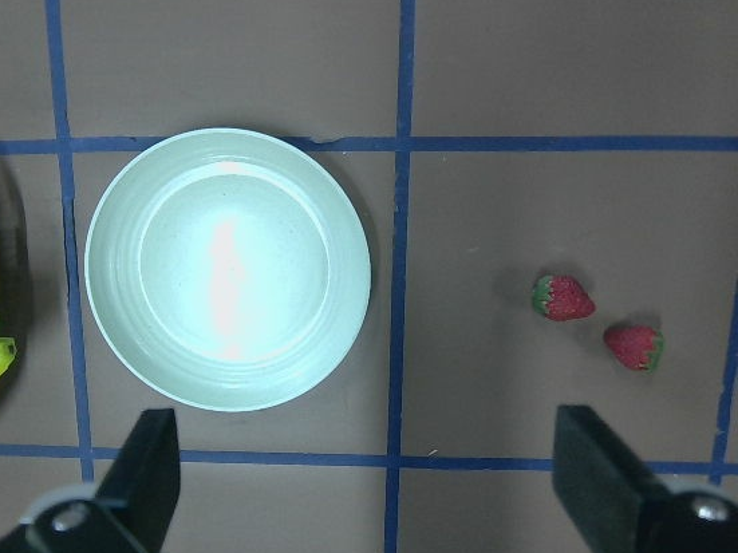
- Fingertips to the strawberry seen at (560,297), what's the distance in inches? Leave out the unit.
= 11.6
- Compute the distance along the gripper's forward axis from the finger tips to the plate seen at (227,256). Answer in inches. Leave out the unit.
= 11.2
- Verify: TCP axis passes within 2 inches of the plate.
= No
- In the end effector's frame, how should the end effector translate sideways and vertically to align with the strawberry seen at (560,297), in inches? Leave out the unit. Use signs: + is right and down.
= [5.6, 1.3]
